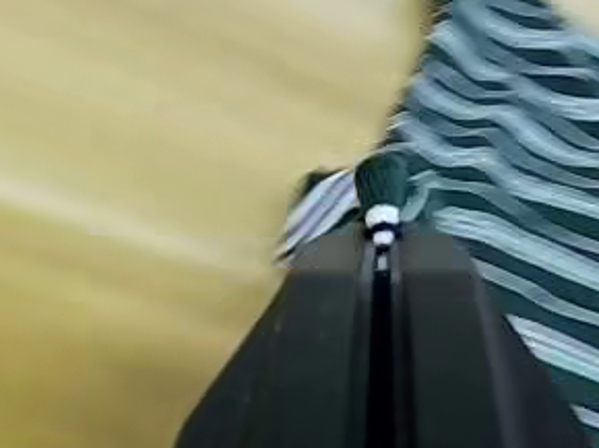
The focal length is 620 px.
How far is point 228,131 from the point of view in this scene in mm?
192

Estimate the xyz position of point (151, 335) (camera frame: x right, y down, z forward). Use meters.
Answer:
(-0.032, 0.024, 0.145)

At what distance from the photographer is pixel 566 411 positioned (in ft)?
0.21

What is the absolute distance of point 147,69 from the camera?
196mm

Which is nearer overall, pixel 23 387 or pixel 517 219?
pixel 23 387

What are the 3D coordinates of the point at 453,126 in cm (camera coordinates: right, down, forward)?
(5.3, -3.3, 20.9)

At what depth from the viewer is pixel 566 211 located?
0.649 ft

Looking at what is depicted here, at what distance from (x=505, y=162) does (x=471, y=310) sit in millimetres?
143

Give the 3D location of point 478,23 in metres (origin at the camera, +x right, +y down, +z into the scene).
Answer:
(0.080, -0.089, 0.266)

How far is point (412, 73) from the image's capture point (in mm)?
241

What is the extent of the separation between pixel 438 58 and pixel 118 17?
0.396ft

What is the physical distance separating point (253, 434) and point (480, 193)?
5.50 inches

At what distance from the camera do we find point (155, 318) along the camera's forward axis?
5.84 inches

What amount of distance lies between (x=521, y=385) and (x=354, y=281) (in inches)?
0.89

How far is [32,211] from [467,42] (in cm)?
18.3

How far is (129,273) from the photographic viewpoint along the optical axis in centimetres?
15.3

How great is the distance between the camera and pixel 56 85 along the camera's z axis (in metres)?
0.18

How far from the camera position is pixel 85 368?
0.448 feet

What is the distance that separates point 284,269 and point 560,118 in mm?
148
